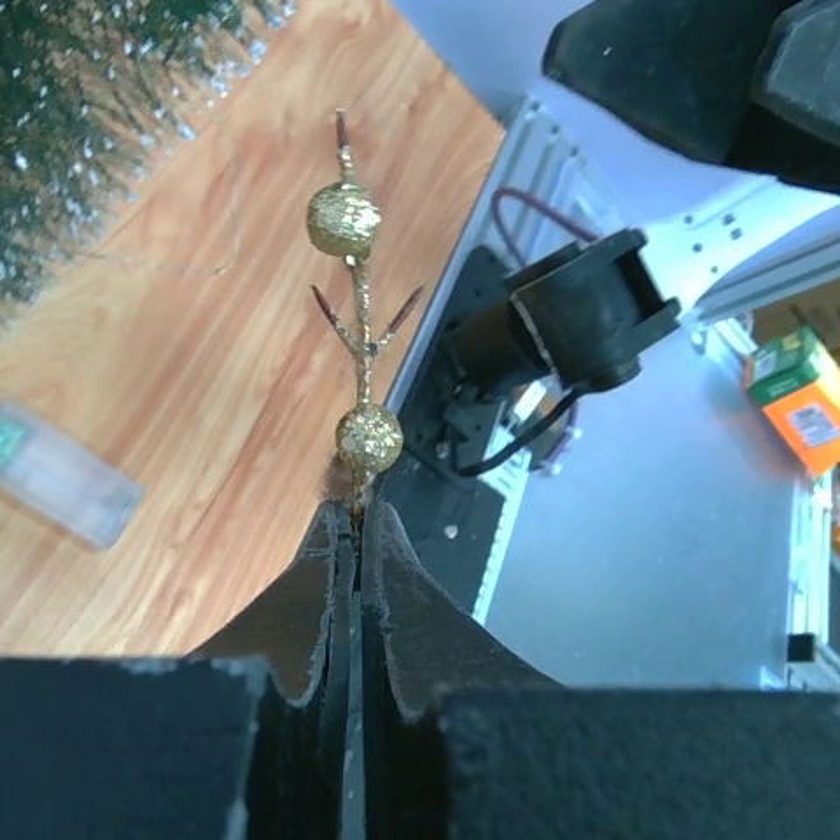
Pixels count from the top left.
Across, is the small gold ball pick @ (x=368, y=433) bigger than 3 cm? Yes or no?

no

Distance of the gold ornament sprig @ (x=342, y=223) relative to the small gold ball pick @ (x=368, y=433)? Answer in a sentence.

As the crow flies, the small gold ball pick @ (x=368, y=433) to the gold ornament sprig @ (x=342, y=223) is 3.6 cm.

